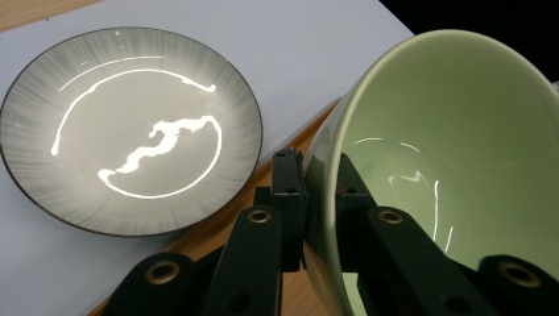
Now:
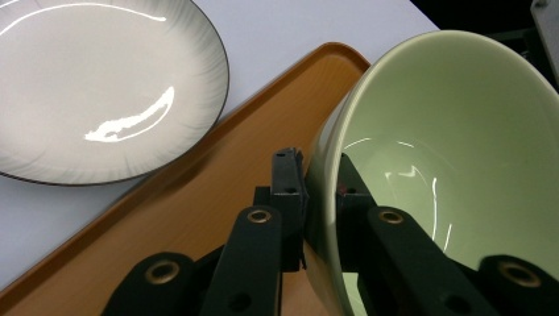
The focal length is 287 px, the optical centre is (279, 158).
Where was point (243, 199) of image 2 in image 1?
hidden
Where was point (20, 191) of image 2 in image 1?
[84, 239]
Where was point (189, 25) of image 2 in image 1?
[227, 83]
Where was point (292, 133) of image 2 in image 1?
hidden
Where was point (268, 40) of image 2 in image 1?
[296, 91]
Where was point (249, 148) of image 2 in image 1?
hidden
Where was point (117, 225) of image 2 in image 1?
hidden
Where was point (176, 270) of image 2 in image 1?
on the gripper
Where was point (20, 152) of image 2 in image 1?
[86, 204]
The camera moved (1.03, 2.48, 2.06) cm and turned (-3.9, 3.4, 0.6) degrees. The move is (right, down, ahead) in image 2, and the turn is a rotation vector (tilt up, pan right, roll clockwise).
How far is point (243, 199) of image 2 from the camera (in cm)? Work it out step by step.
Match in image 1: hidden, so can't triangulate
Depth ≈ 21.8 cm
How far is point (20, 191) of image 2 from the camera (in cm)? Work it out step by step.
Match in image 1: (84, 239)
Lens distortion: small
Corrected for the turn = (84, 239) rotated by (3.9, -3.4, -0.6) degrees = (63, 223)
Disparity in x = 63 - 20 = 43 px
Pixels from centre = 63 - 279 = -216 px
Depth = (focal length * move right - pixels from centre * move ahead) / disparity = (287 * 1.03 - (-216) * 2.06) / 43 = (295.61 - (-444.96)) / 43 = 740.57 / 43 = 17.2 cm
